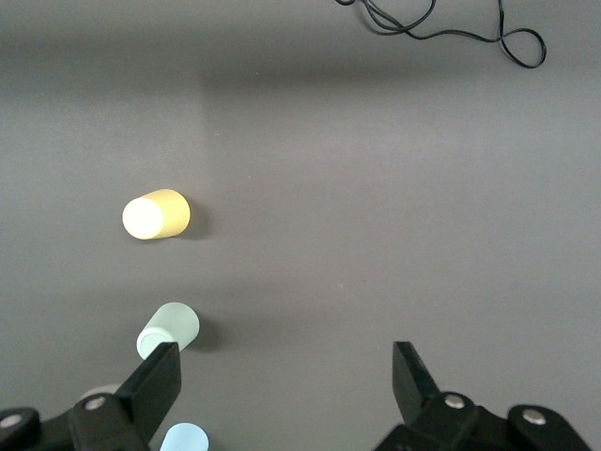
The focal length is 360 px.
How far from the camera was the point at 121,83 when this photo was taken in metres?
0.549

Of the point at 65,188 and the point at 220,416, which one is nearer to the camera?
the point at 65,188

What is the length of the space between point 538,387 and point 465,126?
462 millimetres

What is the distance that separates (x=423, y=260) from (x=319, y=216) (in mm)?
183

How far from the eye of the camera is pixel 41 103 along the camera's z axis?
552 mm

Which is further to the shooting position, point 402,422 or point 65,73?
point 402,422

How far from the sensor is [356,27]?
54.1 cm

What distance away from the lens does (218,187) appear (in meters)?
0.571

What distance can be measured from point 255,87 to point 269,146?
0.090 m

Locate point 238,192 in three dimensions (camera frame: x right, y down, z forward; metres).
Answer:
(-0.101, -0.055, 0.572)

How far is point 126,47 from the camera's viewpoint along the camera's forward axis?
1.779ft

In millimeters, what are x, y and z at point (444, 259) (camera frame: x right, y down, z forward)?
(230, 53, 588)

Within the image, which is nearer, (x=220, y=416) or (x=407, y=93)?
(x=407, y=93)

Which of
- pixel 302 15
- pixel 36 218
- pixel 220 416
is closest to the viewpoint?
pixel 302 15

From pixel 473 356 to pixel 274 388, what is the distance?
1.121ft

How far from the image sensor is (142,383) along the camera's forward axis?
0.117 metres

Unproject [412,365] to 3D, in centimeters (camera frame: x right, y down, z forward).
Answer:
(3.8, 4.8, 12.5)

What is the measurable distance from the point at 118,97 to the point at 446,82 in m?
0.502

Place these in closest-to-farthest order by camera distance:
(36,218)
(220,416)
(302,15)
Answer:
(302,15)
(36,218)
(220,416)

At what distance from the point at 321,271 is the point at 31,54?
55.3cm

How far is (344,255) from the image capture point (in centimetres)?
58.6

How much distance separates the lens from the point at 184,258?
23.06 inches

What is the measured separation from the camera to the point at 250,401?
0.619 meters
